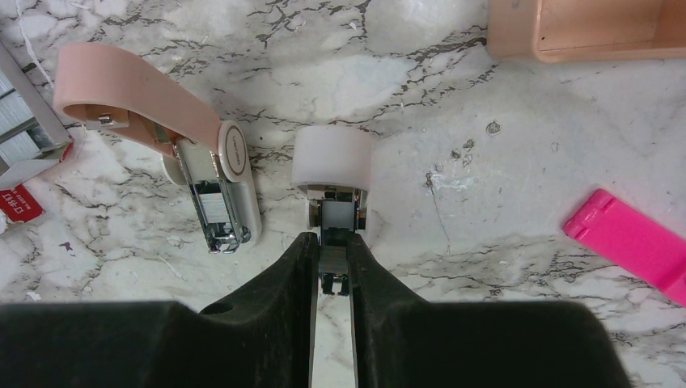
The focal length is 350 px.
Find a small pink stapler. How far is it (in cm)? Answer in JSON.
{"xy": [606, 225], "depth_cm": 15.7}
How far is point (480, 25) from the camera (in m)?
0.136
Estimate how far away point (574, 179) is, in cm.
15.7
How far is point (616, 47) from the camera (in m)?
0.132
